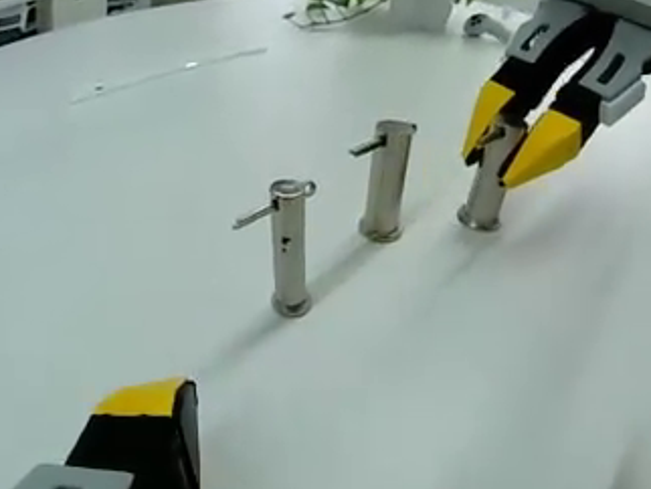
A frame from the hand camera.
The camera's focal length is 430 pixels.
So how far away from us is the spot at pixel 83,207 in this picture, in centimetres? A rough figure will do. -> 25 centimetres
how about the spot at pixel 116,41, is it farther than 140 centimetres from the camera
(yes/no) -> No
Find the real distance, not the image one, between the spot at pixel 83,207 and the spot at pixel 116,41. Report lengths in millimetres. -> 535 millimetres
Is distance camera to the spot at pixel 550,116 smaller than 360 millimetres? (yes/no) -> Yes
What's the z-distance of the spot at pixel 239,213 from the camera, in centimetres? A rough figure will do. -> 26 centimetres
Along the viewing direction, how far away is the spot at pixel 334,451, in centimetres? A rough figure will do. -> 14 centimetres
